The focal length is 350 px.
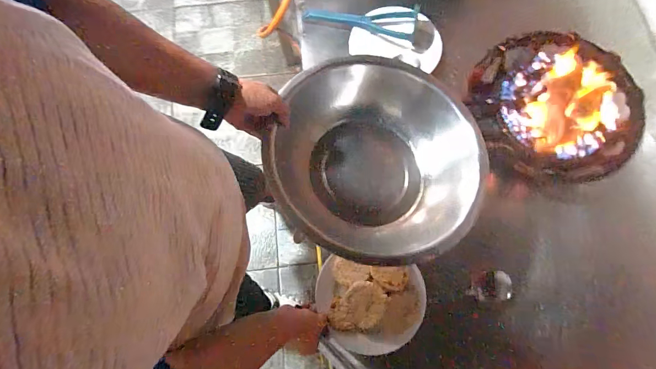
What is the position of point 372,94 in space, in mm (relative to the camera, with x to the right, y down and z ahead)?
(77, -153, 587)

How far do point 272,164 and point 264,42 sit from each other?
122.1 cm

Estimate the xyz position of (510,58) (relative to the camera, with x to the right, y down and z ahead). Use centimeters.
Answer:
(36.9, -25.4, 68.9)

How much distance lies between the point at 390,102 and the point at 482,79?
24.9cm

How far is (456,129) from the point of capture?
20.61 inches

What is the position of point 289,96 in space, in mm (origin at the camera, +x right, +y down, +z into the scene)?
(-60, -139, 549)

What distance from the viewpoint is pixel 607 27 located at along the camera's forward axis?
878 millimetres

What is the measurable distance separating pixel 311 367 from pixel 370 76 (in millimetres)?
1003

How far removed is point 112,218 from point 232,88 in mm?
276

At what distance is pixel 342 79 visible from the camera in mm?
570

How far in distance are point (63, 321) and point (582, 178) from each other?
29.58 inches

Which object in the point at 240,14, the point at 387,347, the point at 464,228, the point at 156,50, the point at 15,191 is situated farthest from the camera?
the point at 240,14

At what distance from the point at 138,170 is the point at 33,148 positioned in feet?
0.230

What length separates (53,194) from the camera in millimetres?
186

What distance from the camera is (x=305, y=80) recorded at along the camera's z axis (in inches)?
21.69

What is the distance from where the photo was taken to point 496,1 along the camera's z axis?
0.938 meters

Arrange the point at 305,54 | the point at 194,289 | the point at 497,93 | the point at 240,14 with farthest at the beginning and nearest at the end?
the point at 240,14 → the point at 305,54 → the point at 497,93 → the point at 194,289

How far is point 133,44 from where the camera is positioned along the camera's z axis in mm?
394

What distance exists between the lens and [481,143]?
527 millimetres

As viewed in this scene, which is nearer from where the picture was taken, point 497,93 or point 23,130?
point 23,130

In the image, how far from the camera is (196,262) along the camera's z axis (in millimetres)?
301

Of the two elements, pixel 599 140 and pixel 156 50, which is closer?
pixel 156 50
